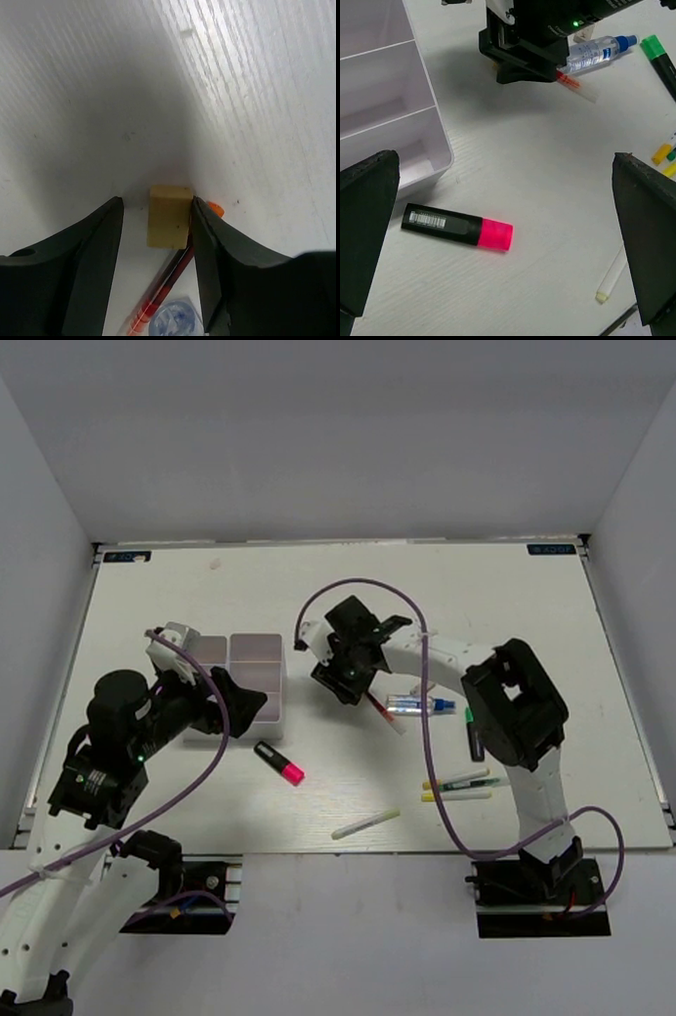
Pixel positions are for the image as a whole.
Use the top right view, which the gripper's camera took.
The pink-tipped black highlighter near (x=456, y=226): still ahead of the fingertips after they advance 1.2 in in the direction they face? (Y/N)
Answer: Y
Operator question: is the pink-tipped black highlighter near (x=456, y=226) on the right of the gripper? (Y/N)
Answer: N
